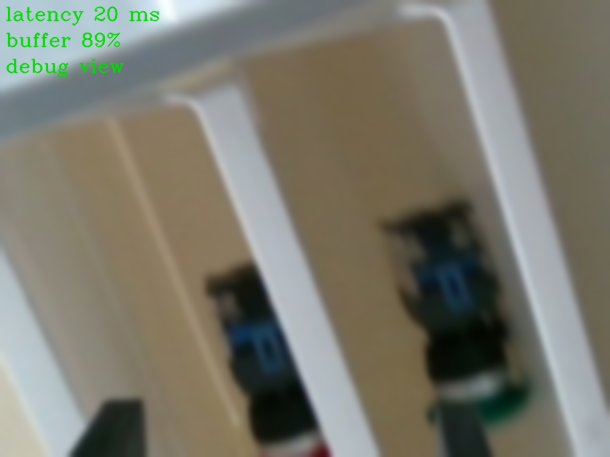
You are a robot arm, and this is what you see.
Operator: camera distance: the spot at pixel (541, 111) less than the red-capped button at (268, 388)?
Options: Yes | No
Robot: Yes
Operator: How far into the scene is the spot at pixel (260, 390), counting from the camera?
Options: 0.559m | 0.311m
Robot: 0.311m
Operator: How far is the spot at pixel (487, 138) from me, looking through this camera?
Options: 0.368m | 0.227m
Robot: 0.227m
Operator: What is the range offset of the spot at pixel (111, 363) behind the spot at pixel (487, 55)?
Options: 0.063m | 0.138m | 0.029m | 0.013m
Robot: 0.063m
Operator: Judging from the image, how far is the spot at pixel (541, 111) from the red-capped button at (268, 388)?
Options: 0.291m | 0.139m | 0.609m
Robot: 0.139m
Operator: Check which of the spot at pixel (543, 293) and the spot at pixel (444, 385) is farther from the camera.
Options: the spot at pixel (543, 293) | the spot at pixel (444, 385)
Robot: the spot at pixel (444, 385)
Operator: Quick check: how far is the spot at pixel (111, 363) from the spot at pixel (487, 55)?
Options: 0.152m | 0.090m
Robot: 0.152m
